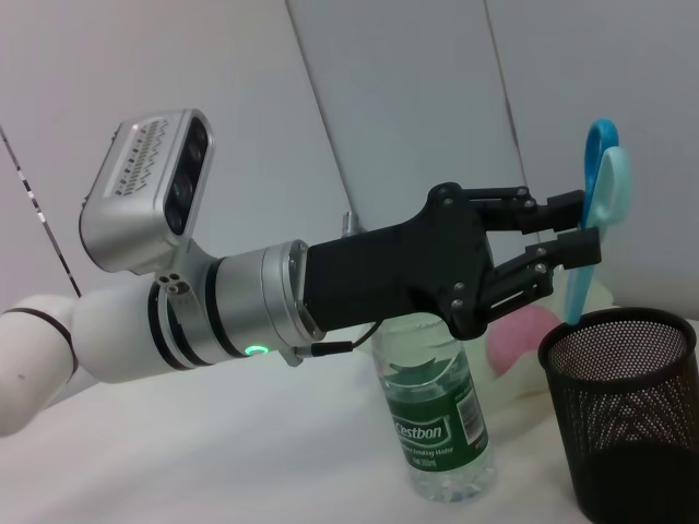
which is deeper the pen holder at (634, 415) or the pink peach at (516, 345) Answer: pink peach
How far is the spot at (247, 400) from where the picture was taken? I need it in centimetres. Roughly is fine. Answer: 68
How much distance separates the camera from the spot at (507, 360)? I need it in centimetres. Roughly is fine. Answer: 53
